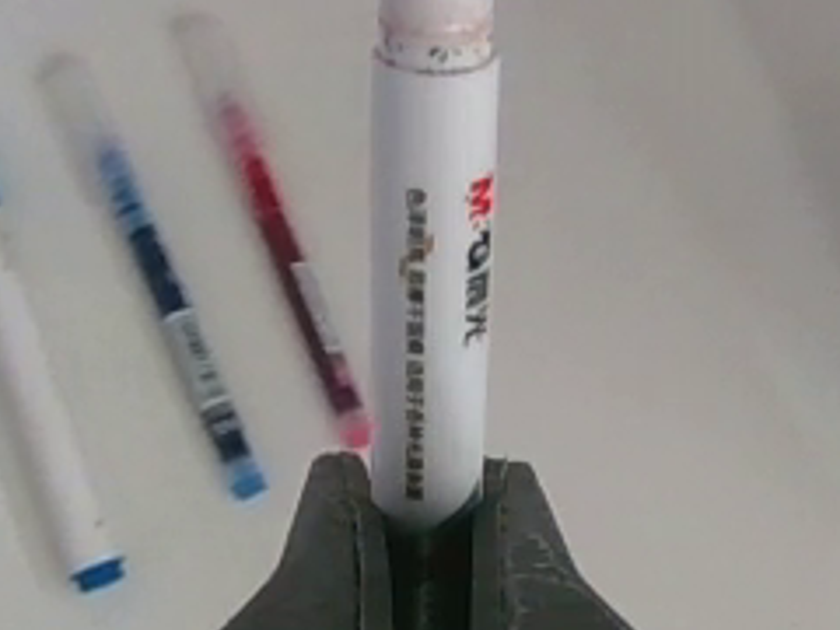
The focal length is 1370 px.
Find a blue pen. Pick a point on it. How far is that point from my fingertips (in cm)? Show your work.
Where the fingertips would meet: pixel (427, 491), depth: about 14.9 cm
Blue pen: pixel (68, 82), depth: about 41.7 cm
Forward = object depth - fingertip depth = 41.7 - 14.9 = 26.8 cm
Right of the fingertips: about -11.4 cm
Down from the fingertips: about -9.2 cm
Straight-line distance = sqrt(forward^2 + right^2 + down^2) = sqrt(26.8^2 + (-11.4)^2 + (-9.2)^2) = 30.5 cm
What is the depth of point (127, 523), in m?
0.387
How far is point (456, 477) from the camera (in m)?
0.120
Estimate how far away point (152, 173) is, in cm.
41.6
